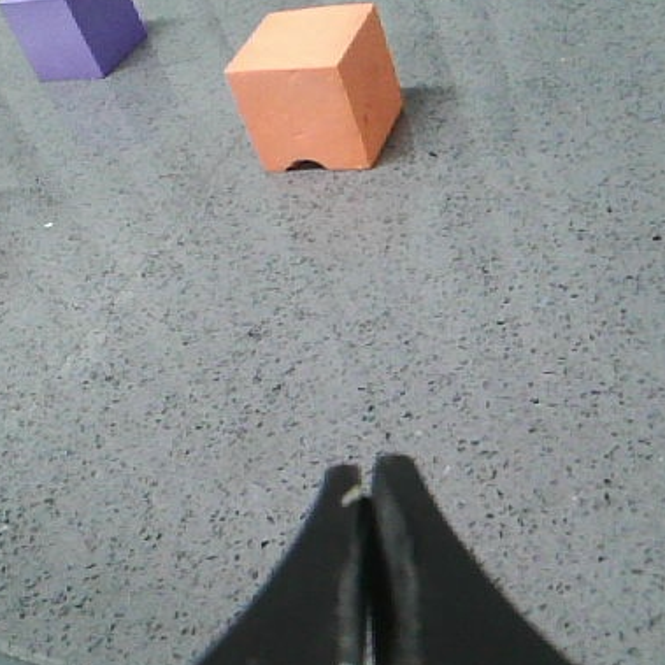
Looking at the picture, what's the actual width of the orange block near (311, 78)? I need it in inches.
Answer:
The real-world width of the orange block near (311, 78) is close to 3.4 inches.
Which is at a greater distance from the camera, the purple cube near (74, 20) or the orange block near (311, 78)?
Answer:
In this photo, of the purple cube near (74, 20) and the orange block near (311, 78), the more distant one is the purple cube.
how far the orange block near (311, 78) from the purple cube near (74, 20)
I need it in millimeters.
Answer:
The orange block near (311, 78) and the purple cube near (74, 20) are 246 millimeters apart.
